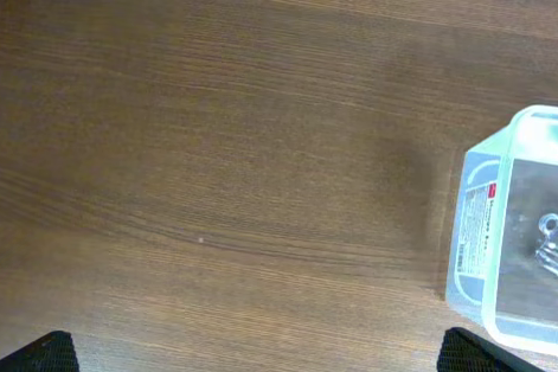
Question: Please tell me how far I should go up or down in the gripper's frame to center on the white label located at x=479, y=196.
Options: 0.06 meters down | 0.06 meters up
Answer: 0.06 meters down

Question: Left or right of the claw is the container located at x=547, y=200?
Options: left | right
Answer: right

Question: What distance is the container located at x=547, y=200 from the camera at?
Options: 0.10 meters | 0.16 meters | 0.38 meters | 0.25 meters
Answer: 0.38 meters

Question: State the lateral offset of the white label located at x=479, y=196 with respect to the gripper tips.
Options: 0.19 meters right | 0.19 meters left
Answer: 0.19 meters right

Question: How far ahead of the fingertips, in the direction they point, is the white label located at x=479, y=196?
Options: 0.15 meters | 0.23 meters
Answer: 0.23 meters

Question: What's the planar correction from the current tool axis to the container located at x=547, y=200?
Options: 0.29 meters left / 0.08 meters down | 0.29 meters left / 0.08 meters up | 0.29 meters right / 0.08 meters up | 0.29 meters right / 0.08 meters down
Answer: 0.29 meters right / 0.08 meters down

